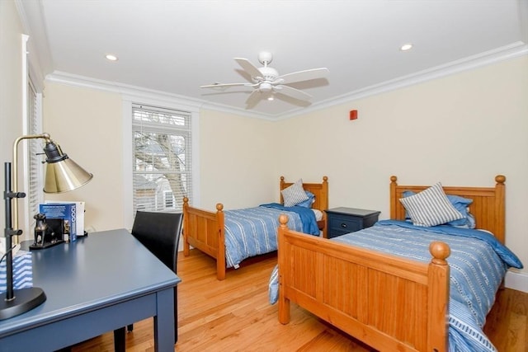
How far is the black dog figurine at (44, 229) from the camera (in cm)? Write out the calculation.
Edges: (40, 213), (40, 249)
Actual size: about 22.3 cm
Size in pixels = 249 - 213 = 36 px
Focal length: about 240 px
Depth = focal length * actual size / size in pixels = 240 * 22.3 / 36 = 148.7 cm
